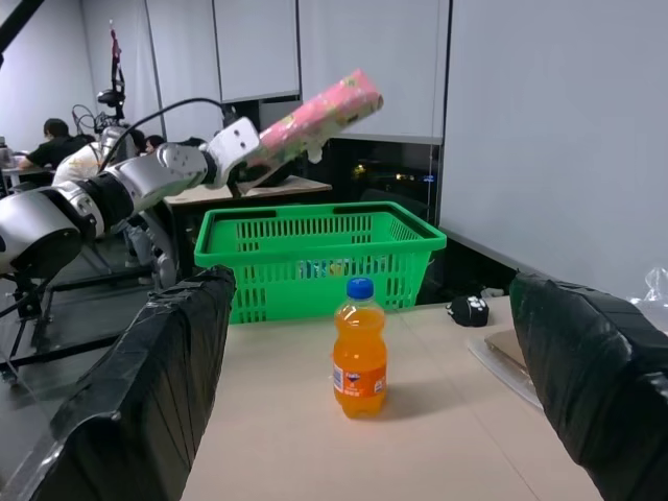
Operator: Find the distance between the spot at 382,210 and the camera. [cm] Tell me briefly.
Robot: 87.1 centimetres, roughly.
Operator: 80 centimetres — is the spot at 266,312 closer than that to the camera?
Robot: yes
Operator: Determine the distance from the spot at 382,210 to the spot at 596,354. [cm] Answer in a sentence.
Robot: The distance is about 81.2 centimetres.
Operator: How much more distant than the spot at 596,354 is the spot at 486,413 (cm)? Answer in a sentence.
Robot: The spot at 486,413 is farther by 37.5 centimetres.
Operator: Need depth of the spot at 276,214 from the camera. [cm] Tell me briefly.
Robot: Approximately 84.5 centimetres.
